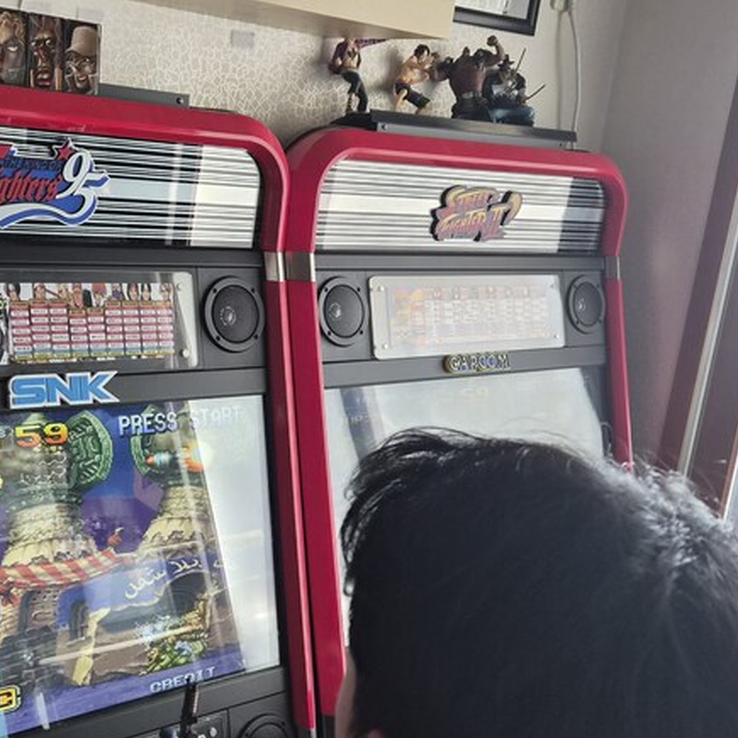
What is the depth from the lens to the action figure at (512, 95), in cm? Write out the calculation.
Opposite edges: (505, 55), (526, 127)
Physical span across the line of sight ~ 13.2 cm
Apparent span = sqrt((526 - 505)**2 + (127 - 55)**2) = 75 px
Focal length ~ 1010 px
Distance from the camera = focal length * physical span / apparent span = 1010 * 13.2 / 75 = 177.8 cm
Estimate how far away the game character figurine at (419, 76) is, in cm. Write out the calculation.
Opposite edges: (429, 45), (413, 110)
Physical span across the line of sight ~ 11.0 cm
Apparent span = sqrt((429 - 413)**2 + (110 - 45)**2) = 67 px
Distance from the camera = focal length * physical span / apparent span = 1010 * 11.0 / 67 = 165.8 cm
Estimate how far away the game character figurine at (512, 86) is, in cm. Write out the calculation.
Opposite edges: (500, 53), (523, 126)
Physical span across the line of sight ~ 13.4 cm
Apparent span = sqrt((523 - 500)**2 + (126 - 53)**2) = 77 px
Distance from the camera = focal length * physical span / apparent span = 1010 * 13.4 / 77 = 175.8 cm
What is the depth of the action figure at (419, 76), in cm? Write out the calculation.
Opposite edges: (429, 45), (413, 110)
Physical span across the line of sight ~ 11.0 cm
Apparent span = sqrt((429 - 413)**2 + (110 - 45)**2) = 67 px
Distance from the camera = focal length * physical span / apparent span = 1010 * 11.0 / 67 = 165.8 cm
